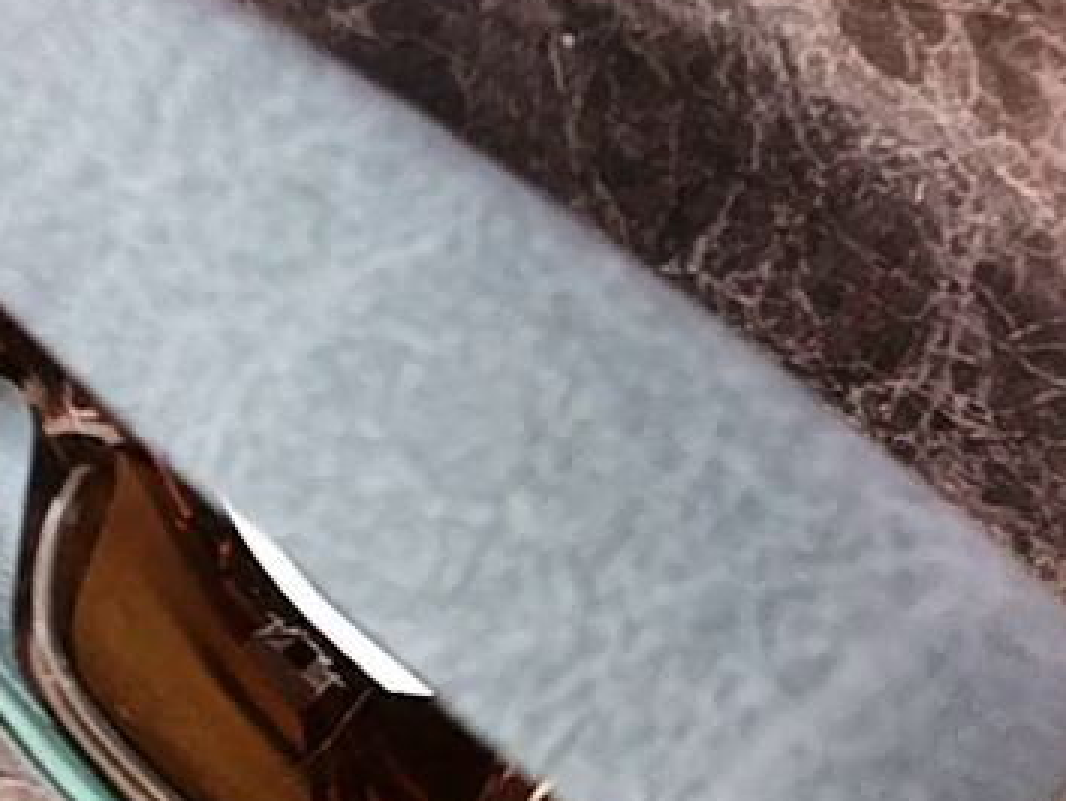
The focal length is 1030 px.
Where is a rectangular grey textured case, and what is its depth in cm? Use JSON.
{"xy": [694, 603], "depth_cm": 3.4}
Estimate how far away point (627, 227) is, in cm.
11.9
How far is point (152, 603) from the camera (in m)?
0.11
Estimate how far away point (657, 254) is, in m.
0.12
